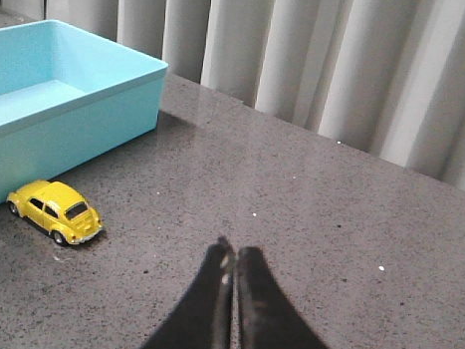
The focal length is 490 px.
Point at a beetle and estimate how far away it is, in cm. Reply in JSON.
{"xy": [54, 209], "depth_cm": 48.9}
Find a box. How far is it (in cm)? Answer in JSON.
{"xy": [38, 132], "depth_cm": 52.5}
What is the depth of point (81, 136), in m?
0.587
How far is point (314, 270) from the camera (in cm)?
51.3
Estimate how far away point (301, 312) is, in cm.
46.2
